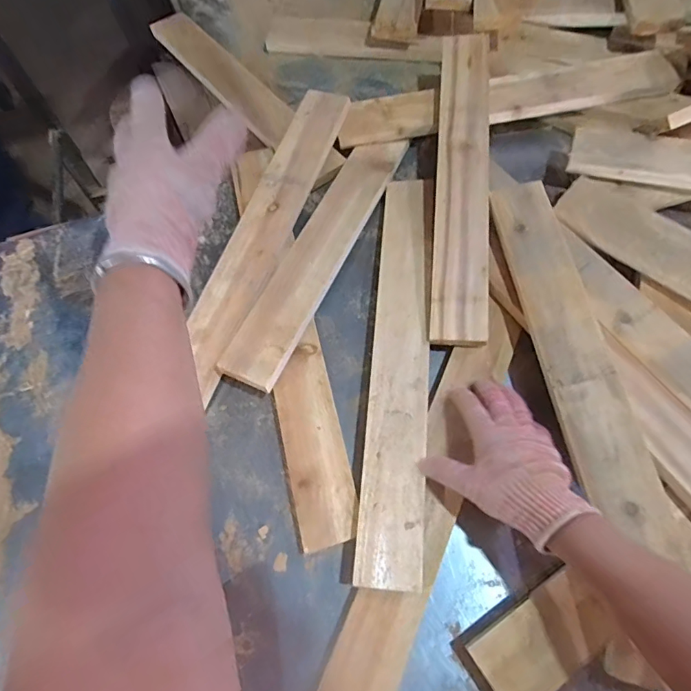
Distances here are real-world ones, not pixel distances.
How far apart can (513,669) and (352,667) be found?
0.150m

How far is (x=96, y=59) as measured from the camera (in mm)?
2254

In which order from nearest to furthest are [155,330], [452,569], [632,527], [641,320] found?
[155,330] → [632,527] → [452,569] → [641,320]

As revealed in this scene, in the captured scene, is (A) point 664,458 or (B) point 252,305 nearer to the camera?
(A) point 664,458

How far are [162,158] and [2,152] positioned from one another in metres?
1.513

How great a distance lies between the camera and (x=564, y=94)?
71.7cm

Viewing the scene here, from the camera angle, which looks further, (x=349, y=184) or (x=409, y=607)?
(x=349, y=184)

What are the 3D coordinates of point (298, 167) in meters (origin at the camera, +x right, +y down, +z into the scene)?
(-0.067, -0.253, 0.667)

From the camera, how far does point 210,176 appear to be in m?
0.339

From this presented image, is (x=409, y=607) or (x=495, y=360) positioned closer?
(x=409, y=607)

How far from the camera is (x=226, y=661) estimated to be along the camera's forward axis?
211 millimetres

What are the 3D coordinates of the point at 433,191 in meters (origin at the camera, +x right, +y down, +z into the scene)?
(0.124, -0.218, 0.664)

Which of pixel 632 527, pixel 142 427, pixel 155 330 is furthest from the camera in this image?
pixel 632 527

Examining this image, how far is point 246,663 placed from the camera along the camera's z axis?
0.472 m

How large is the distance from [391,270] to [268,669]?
18.69 inches

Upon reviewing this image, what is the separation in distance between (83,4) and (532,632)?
2765mm

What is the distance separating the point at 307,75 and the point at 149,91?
0.530 m

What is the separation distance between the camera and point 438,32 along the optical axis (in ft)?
2.707

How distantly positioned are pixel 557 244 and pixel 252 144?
1.616 ft

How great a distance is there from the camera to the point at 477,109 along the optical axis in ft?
2.223

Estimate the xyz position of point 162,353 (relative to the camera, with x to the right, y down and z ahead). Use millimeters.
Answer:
(-106, 5, 273)

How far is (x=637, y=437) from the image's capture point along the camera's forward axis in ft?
1.581

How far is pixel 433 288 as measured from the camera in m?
0.590
